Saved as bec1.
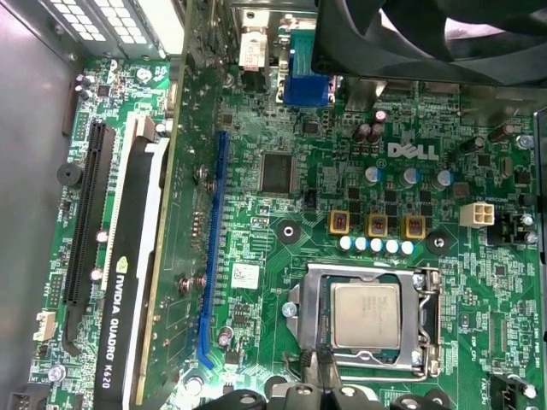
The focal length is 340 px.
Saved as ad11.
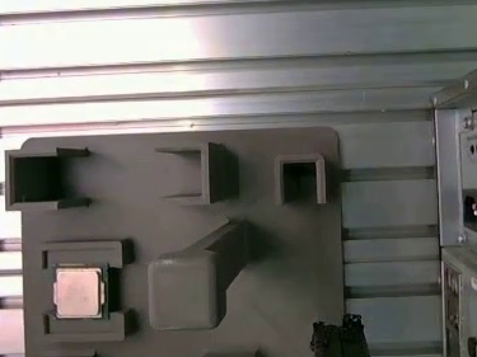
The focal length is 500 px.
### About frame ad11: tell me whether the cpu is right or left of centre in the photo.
left

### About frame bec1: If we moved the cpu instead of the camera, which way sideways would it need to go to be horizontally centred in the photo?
left

